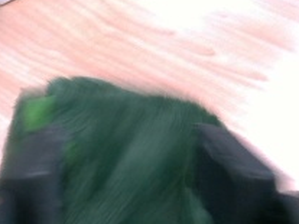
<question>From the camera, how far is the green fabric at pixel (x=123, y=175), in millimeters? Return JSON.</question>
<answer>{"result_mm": 167}</answer>
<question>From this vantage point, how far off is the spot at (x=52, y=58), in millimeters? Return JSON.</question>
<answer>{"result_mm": 254}</answer>
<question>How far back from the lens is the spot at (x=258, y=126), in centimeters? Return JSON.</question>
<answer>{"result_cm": 24.0}</answer>
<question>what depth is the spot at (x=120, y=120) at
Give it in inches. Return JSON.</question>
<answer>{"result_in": 7.5}</answer>
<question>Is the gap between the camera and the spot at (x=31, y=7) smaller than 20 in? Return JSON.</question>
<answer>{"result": true}</answer>
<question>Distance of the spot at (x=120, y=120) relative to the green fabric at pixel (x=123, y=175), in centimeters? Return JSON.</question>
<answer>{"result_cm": 3.7}</answer>
